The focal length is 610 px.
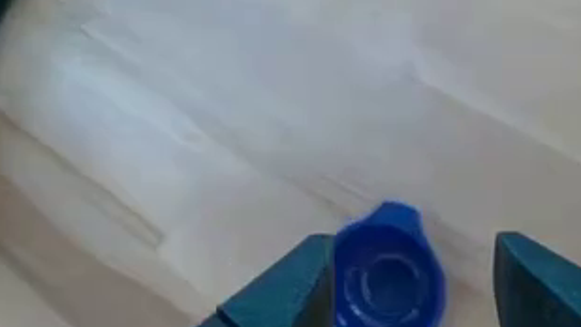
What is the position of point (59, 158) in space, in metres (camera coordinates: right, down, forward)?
(-0.124, -0.003, 0.345)

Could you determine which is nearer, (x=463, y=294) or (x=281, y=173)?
(x=463, y=294)

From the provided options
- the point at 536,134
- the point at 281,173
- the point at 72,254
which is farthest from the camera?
the point at 72,254

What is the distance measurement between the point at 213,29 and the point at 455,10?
0.123m

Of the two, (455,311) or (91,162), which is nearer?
(455,311)

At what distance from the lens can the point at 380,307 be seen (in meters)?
0.251

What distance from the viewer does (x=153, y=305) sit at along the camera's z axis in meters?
0.305

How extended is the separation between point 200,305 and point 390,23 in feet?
0.517

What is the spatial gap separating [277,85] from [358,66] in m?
0.041

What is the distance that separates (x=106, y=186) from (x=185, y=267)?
0.214 feet

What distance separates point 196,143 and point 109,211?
60mm

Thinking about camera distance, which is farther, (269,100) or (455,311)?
(269,100)

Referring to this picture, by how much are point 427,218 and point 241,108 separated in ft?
0.348

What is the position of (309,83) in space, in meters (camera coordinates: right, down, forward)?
(0.010, -0.037, 0.284)

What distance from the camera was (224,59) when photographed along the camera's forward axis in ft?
1.009

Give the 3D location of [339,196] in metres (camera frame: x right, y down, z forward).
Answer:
(0.022, 0.014, 0.270)

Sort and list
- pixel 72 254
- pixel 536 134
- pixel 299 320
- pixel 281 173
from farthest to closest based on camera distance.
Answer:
pixel 72 254 → pixel 281 173 → pixel 536 134 → pixel 299 320

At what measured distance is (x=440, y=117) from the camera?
25.4 centimetres

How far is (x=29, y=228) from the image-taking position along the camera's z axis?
0.347 m

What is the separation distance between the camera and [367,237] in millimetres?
249

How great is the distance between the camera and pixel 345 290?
255 mm

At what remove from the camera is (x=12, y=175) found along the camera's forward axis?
35.9 centimetres

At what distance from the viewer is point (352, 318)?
0.828 feet
